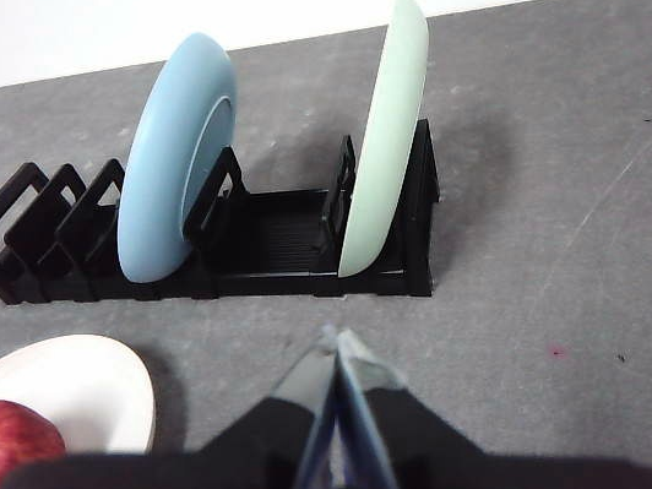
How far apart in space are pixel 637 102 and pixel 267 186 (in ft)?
1.166

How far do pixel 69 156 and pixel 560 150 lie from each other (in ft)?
1.881

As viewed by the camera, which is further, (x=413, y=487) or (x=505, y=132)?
(x=505, y=132)

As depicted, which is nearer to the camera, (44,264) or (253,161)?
(44,264)

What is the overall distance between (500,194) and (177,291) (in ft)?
0.931

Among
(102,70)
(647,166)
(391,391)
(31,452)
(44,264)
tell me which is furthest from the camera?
(102,70)

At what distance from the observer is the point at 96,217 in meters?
0.494

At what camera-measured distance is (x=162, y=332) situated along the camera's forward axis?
0.451 meters

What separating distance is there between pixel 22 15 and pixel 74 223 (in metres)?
0.535

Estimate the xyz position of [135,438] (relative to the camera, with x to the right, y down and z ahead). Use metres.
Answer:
(-0.126, 0.128, 0.372)

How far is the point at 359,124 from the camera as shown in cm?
59.3

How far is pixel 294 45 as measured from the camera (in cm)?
77.0

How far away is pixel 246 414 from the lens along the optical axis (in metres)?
0.091

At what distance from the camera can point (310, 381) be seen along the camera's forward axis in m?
0.103

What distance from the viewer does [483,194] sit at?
468 millimetres

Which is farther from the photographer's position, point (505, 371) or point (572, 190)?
point (572, 190)

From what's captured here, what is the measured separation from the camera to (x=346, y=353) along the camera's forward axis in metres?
0.117

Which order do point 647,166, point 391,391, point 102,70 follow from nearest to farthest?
point 391,391, point 647,166, point 102,70

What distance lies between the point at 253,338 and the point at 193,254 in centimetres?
9.1

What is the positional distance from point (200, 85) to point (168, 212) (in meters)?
0.088

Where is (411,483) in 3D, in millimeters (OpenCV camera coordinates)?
(10, 29, 66)

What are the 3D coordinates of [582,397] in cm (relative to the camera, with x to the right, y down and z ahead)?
(15.1, 9.0, 32.5)

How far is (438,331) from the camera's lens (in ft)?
1.258
